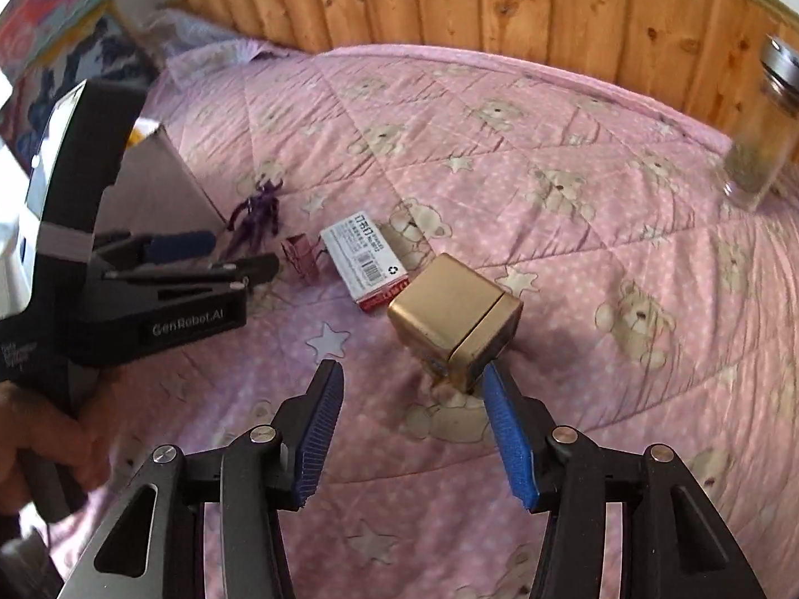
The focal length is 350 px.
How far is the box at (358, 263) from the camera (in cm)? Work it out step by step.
Real size ≈ 3.7 cm
Endpoints: (340, 275), (388, 245)
Size in pixels = √((388 - 340)² + (275 - 245)²) = 57 px
Depth = focal length · real size / size in pixels = 350 · 3.7 / 57 = 22.7 cm
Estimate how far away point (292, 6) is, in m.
0.44
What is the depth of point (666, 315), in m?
0.18
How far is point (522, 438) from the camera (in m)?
0.08
